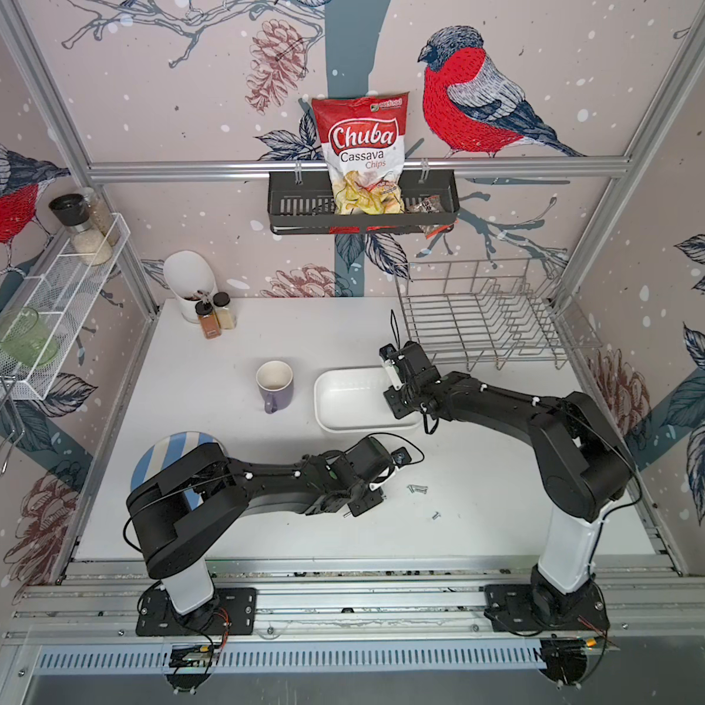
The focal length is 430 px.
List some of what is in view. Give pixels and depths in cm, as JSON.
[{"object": "purple mug", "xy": [274, 378], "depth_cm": 98.8}, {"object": "white utensil holder", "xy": [192, 277], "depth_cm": 112.9}, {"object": "black wire basket", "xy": [301, 205], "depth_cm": 95.1}, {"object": "yellow spice bottle", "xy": [227, 318], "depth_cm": 114.7}, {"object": "orange spice bottle", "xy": [211, 327], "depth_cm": 113.0}, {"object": "black lid spice jar", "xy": [73, 211], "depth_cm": 79.9}]
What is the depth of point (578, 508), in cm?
50.6
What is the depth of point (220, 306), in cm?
112.6
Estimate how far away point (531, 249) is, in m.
1.180
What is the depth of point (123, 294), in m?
1.153
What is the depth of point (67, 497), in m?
0.898
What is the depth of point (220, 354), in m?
1.147
